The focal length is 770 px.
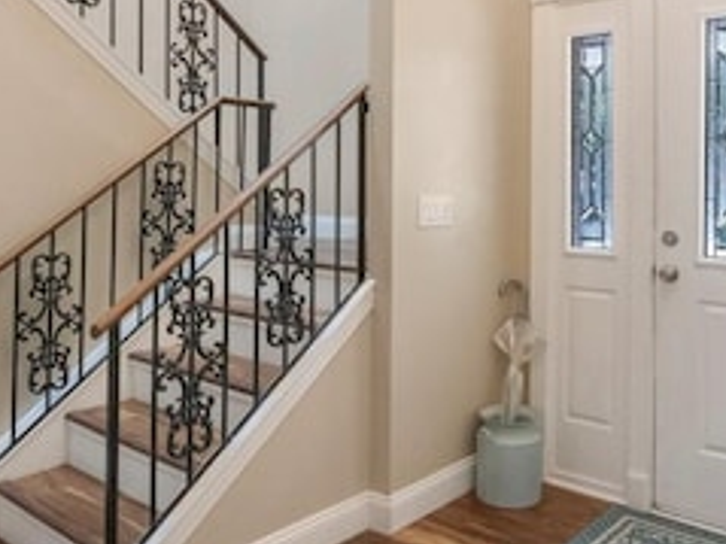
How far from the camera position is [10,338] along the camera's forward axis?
3.30 meters

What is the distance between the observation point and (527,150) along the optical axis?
3.46 m

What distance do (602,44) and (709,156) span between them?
2.21ft

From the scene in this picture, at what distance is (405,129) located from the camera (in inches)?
118

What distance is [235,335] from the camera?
133 inches

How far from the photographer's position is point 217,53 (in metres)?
4.27

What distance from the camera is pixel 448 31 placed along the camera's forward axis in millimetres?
3122

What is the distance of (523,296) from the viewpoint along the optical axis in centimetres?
351

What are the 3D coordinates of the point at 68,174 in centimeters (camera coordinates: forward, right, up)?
(340, -126, 45)

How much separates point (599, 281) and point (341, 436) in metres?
1.25

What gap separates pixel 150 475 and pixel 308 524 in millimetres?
603

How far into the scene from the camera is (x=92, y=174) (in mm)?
3492

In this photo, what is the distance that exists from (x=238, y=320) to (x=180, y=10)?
1.93 m

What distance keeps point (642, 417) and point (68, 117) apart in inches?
107

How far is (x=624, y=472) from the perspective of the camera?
3281mm

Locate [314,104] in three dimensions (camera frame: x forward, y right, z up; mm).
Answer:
(4617, -281, 1037)

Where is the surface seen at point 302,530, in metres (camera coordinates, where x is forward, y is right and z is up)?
(2.90, -0.20, -0.88)
